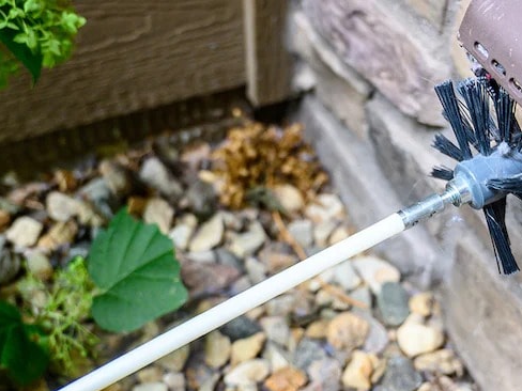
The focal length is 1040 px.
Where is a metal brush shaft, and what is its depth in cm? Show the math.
Position in the image: (431, 205)
Opposite edges: (401, 218), (465, 190)
Apparent span = √((465 − 401)² + (218 − 190)²) = 70 px
Real span ≈ 4.6 cm
Depth = focal length × real span ÷ apparent span = 1040 × 4.6 ÷ 70 = 68.3 cm
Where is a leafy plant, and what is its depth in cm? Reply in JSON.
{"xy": [51, 323], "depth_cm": 87.1}
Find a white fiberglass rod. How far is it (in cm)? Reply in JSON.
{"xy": [194, 329], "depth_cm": 66.4}
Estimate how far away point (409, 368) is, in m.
0.877
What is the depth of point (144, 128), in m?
1.036
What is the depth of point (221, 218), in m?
0.994
